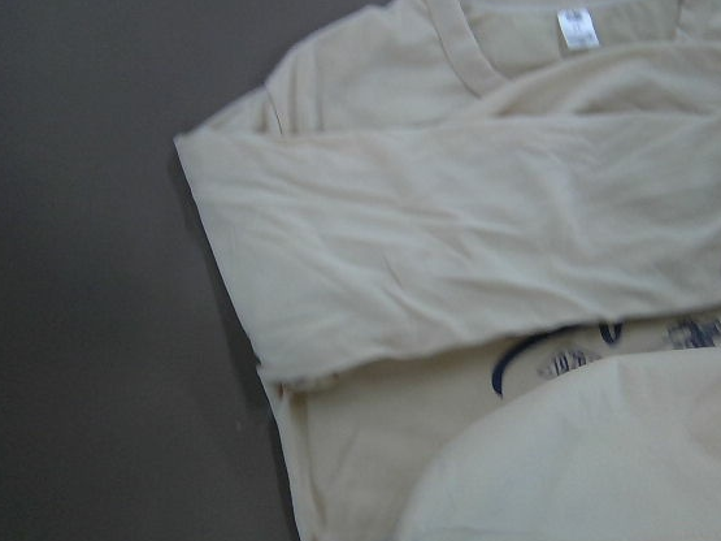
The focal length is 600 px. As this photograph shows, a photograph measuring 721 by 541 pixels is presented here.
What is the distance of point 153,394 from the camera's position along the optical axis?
32.4 cm

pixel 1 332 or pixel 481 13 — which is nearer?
pixel 1 332

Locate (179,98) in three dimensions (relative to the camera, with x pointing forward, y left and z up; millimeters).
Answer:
(343, 102, 98)

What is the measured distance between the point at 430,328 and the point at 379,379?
0.04m

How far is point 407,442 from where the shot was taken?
33.6 centimetres

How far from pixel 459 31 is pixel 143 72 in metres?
0.18

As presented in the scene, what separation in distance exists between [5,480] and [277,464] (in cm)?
13.9

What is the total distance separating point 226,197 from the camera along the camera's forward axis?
331mm

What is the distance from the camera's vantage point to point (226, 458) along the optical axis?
325mm

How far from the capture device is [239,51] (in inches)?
13.78

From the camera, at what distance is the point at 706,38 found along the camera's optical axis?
0.38 meters

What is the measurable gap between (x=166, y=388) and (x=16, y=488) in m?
0.09

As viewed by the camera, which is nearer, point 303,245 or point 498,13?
point 303,245

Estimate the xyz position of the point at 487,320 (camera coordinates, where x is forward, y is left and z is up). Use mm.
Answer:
(347, -73, -29)

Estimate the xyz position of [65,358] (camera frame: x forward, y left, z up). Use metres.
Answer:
(0.321, 0.157, -0.047)

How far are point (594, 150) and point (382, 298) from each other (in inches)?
5.91

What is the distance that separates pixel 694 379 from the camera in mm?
298

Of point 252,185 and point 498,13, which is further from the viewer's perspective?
point 498,13

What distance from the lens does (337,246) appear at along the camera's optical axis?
0.34 metres

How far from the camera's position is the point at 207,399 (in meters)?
0.33

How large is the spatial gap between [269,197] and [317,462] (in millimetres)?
149
